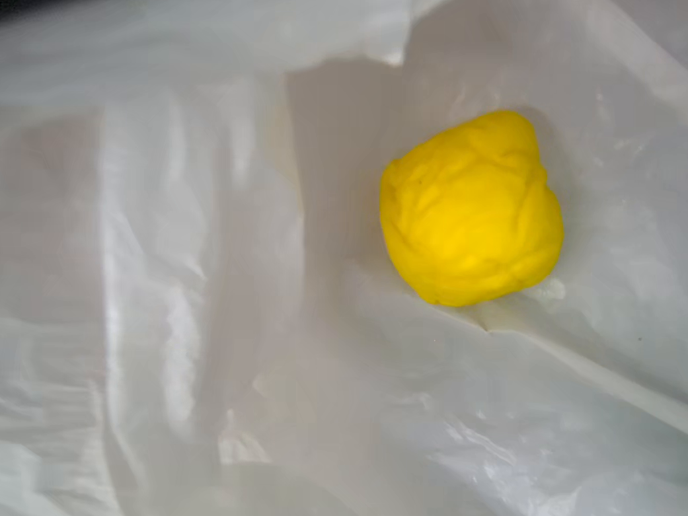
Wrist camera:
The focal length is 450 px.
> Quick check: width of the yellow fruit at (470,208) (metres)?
0.060 m
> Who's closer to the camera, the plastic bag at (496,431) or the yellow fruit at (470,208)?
the yellow fruit
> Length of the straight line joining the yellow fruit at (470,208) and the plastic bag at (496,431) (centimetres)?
10.2 cm
